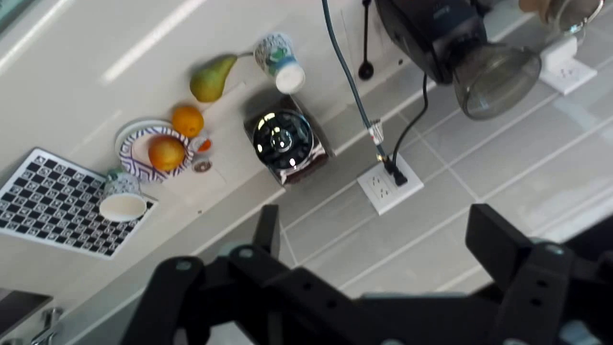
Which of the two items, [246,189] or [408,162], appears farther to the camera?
[246,189]

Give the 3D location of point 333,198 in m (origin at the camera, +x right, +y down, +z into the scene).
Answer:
(0.057, 0.056, 0.822)

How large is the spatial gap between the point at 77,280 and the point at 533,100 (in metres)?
1.207

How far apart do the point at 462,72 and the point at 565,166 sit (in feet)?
0.895

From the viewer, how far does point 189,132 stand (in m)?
0.714

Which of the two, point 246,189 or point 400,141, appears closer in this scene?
point 400,141

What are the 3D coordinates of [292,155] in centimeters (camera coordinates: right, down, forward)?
(-3.3, -4.0, 72.8)

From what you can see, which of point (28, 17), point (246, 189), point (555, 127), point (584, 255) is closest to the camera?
point (584, 255)

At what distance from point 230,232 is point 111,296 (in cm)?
41.8

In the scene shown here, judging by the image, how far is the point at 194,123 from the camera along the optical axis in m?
0.705

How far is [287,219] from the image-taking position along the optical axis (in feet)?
2.802

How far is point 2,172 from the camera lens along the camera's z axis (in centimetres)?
67.2

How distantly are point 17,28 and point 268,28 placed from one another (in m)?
0.393

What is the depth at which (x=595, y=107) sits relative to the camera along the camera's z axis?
656 mm

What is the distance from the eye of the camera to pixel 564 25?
61.8 cm

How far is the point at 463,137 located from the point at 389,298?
28.55 inches

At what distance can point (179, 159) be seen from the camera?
0.747 m

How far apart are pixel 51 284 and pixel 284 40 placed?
88.9 cm

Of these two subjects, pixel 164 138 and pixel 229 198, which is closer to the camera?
pixel 164 138

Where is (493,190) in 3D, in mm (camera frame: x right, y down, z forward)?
(353, 30, 674)

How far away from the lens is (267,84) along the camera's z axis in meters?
0.756

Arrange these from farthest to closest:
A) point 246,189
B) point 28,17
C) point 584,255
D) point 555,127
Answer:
1. point 246,189
2. point 555,127
3. point 28,17
4. point 584,255

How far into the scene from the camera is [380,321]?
0.251 feet
